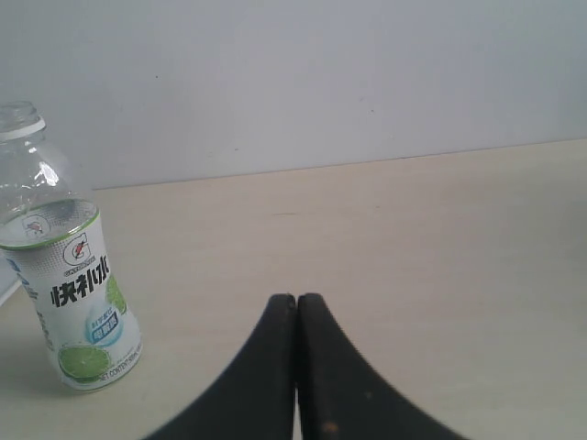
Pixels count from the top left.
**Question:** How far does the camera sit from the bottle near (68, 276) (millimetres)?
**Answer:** Roughly 321mm.

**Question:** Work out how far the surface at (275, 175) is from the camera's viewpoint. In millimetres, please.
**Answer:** Its depth is about 716mm.

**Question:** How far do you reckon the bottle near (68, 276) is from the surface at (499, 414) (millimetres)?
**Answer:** approx 317mm

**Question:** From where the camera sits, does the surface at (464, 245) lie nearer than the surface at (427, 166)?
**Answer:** yep

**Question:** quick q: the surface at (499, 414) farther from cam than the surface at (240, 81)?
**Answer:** nope

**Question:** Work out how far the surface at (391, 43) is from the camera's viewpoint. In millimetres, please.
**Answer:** Approximately 630mm.

